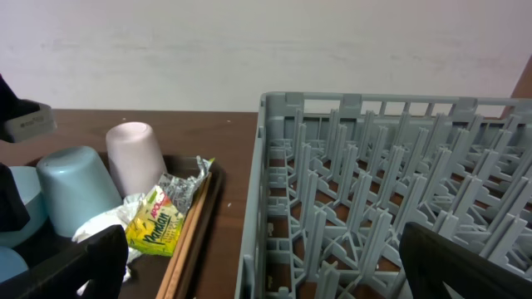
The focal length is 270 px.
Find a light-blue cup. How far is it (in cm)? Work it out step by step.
Position in the image: (80, 192)
Opposite edges: (56, 152), (90, 218)
Size in the image = sqrt((90 - 56)**2 + (218 - 152)**2) = 74 px
Real size ~ 8.1 cm
Distance = focal length * real size / size in the image = 270 * 8.1 / 74 = 29.6 cm
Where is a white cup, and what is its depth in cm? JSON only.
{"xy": [137, 167], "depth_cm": 33.6}
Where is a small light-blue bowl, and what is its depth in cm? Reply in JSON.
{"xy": [25, 173], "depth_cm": 32.9}
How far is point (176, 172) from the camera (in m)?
0.414
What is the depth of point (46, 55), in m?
0.560
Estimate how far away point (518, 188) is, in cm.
26.5
